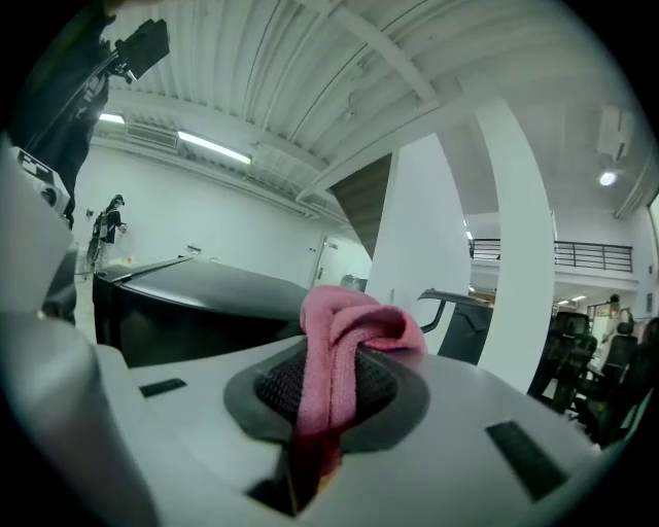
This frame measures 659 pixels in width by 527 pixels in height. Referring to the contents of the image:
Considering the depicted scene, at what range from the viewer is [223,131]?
5.609 feet

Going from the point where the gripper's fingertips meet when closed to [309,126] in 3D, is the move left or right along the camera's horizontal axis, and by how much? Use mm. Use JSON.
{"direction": "left", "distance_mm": 197}

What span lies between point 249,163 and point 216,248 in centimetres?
194.4

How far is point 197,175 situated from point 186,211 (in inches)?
32.18

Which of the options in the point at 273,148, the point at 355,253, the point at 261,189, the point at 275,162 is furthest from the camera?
the point at 355,253

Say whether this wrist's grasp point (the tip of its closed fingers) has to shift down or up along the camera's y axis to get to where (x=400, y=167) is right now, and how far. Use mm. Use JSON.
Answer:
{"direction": "up", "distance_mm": 952}

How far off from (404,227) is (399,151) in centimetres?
79.7

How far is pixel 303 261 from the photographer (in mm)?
3943

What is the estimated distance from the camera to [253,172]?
2862 millimetres

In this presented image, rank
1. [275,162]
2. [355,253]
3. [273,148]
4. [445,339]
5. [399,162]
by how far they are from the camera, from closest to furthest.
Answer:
[445,339] → [399,162] → [273,148] → [275,162] → [355,253]

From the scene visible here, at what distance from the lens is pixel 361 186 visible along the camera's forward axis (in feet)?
7.09

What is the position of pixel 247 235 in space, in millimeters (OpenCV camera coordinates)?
(-1749, -556, 3223)

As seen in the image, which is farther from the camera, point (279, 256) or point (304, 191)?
point (279, 256)

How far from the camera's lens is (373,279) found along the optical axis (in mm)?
1256

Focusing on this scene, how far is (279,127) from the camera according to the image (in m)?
1.64

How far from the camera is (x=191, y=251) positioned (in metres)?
2.63

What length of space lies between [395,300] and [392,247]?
45.9 centimetres

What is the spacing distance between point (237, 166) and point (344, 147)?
7.772 ft

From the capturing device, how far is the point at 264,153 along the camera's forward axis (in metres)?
2.21

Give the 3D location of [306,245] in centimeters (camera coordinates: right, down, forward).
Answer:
(-50.7, -37.6, 395.3)

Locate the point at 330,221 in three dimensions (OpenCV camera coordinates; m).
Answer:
(0.113, -1.072, 4.252)

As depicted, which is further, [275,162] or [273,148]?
[275,162]

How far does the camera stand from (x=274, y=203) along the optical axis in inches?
134.31

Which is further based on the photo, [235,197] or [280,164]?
[235,197]

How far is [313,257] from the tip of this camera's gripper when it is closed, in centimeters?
398.1

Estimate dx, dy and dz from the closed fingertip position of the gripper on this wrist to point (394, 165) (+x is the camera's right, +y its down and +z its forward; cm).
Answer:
(68.3, -98.5, 120.1)

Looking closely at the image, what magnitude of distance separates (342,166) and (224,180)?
7.997ft
